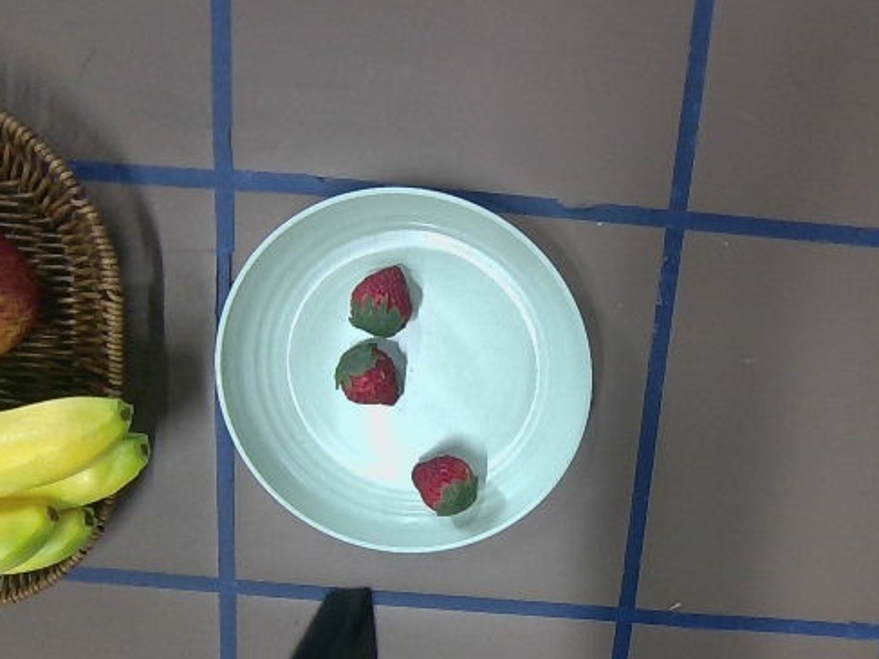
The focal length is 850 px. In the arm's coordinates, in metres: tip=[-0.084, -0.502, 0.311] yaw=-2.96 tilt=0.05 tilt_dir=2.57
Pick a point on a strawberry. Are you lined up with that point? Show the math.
Strawberry: pixel (446, 481)
Going straight down, the gripper lands at: (581, 341)
Error right in the picture ≈ -0.074 m
Error up in the picture ≈ -0.074 m
Picture right, in the arm's axes = (cos(yaw), sin(yaw)) = (cos(-2.96), sin(-2.96)) = (-0.984, -0.181)
Picture up, in the arm's axes = (-sin(yaw), cos(yaw)) = (0.181, -0.984)
Move = error right × picture right + error up × picture up = -0.074 × (-0.984, -0.181) + (-0.074) × (0.181, -0.984) = (0.059, 0.086) m
Target = tip + move = (-0.084, -0.502) + (0.059, 0.086) = (-0.025, -0.416) m
Length of the move = √(0.059² + 0.086²) = 0.104 m
Lined up (within 0.02 m)? 0.104 ≥ 0.02, so no
